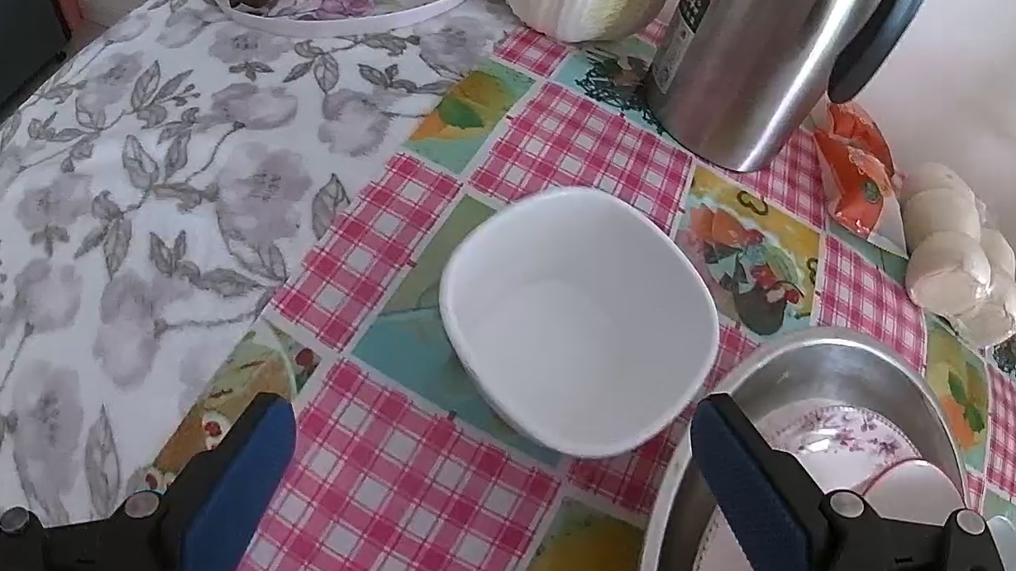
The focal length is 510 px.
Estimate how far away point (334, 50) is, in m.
0.351
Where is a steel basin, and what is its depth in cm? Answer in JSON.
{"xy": [807, 366], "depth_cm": 21.3}
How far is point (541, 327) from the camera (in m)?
0.256
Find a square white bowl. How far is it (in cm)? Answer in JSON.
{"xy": [579, 321], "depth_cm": 25.9}
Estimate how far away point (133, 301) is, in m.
0.230
